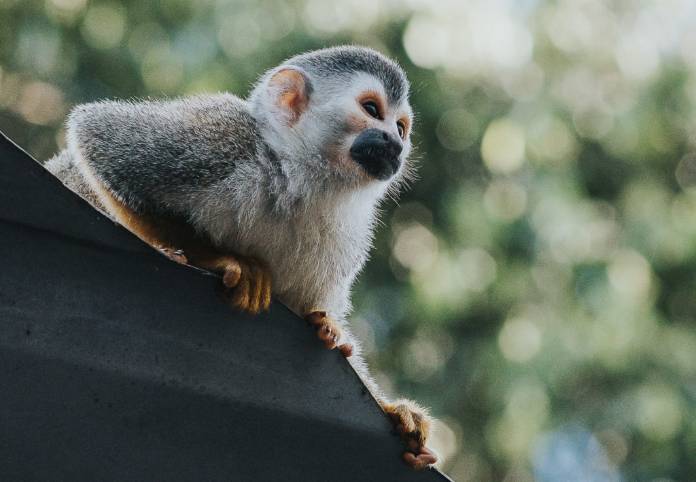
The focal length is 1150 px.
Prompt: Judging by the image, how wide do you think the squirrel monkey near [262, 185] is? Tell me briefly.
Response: I'd say 105 millimetres.

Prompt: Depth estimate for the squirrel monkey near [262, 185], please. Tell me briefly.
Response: That's 441 millimetres.

